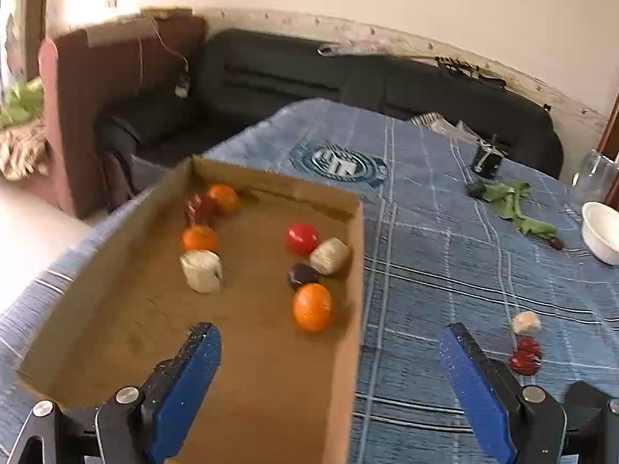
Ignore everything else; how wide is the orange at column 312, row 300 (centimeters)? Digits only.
2.9
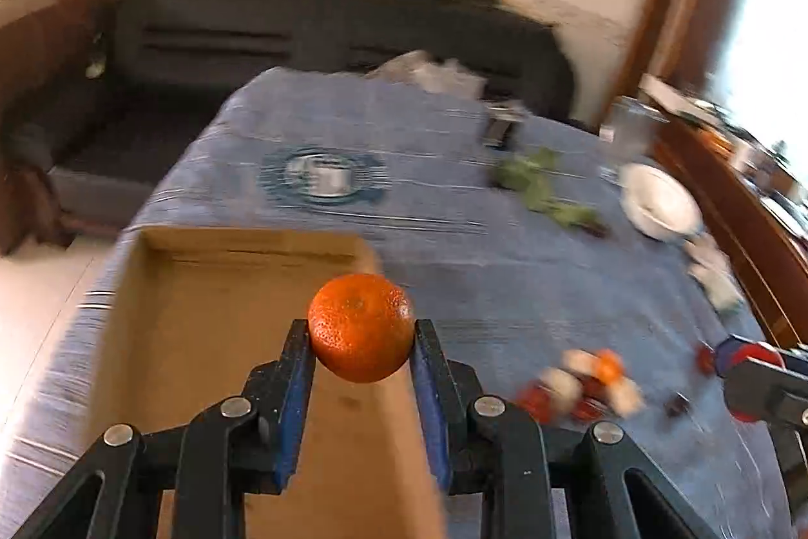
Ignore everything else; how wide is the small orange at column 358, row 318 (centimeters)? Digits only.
3.0
